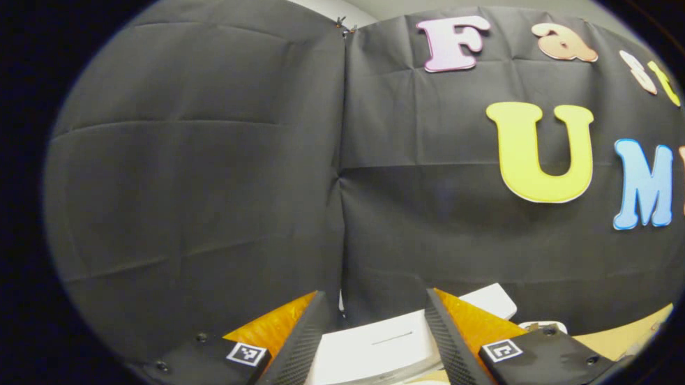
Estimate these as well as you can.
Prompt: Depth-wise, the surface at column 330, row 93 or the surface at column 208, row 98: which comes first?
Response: the surface at column 208, row 98

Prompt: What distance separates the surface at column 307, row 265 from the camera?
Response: 741 mm

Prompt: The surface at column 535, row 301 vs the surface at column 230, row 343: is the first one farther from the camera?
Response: yes

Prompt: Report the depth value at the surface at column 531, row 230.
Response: 427 mm

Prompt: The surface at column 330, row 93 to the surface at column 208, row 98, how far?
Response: 498 mm

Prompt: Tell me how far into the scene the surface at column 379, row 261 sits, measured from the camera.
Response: 726 mm

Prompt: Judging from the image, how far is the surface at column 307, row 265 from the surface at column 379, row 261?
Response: 253 mm

